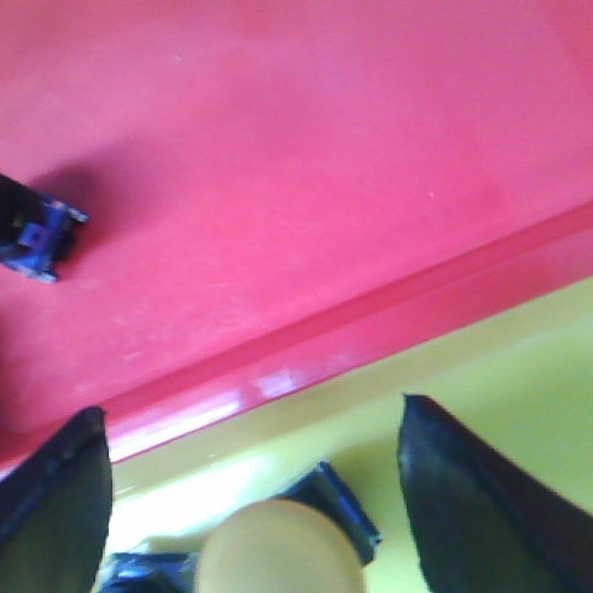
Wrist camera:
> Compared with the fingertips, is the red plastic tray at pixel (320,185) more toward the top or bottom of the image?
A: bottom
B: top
B: top
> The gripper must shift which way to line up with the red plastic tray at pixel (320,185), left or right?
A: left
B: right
B: right
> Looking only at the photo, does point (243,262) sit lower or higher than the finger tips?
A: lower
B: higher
B: higher
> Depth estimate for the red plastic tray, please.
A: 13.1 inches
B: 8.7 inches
B: 8.7 inches
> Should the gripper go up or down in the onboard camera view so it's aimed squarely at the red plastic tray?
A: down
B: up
B: up
